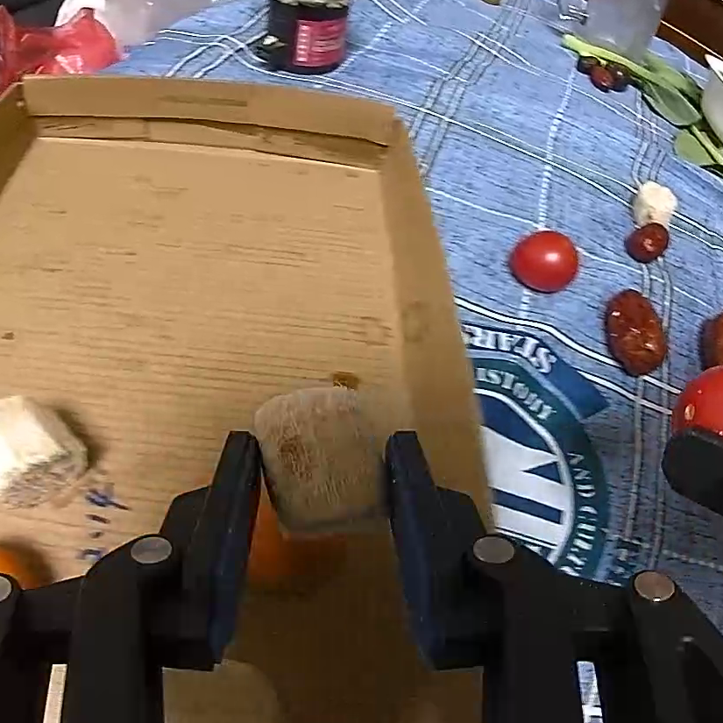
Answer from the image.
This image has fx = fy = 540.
Determine the physical width of the pale chunk. Report lengths in m. Number only.
0.024
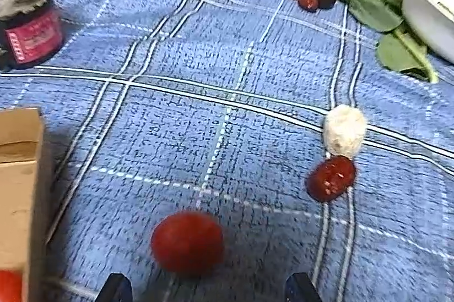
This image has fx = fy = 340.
Determine the physical width of the red tomato. Report lengths in m. Number only.
0.033
